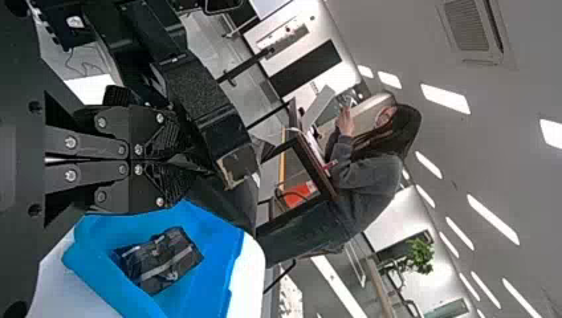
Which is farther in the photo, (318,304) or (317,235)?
(318,304)

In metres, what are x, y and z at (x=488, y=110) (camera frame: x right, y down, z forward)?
(2.242, -0.521, 3.144)

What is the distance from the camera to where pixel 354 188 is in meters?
1.417

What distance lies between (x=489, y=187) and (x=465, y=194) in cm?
85.1

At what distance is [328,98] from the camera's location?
149.5 centimetres

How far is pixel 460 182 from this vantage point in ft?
15.635

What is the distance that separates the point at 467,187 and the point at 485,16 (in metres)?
3.102

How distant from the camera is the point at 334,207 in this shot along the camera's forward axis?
143.2cm

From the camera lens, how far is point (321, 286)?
3574 millimetres

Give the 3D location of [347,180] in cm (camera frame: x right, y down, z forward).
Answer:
(29.7, 10.9, 135.8)

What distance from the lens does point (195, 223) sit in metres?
0.604

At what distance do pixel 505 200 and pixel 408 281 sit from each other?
12.662ft

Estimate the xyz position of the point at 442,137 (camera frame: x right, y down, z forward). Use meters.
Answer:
(2.513, -0.332, 4.580)

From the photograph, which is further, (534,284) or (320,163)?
(534,284)

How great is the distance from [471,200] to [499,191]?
921 mm

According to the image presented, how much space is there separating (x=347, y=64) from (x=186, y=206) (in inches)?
263.52

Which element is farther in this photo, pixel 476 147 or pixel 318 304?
pixel 476 147

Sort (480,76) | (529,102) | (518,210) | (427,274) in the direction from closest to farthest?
(529,102), (480,76), (518,210), (427,274)

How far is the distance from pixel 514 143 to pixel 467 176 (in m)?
1.552

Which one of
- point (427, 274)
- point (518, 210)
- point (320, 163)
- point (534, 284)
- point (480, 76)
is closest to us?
point (320, 163)

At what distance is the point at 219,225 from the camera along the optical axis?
1.990 ft

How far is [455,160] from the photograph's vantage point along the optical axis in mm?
4584

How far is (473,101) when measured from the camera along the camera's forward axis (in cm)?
331.6
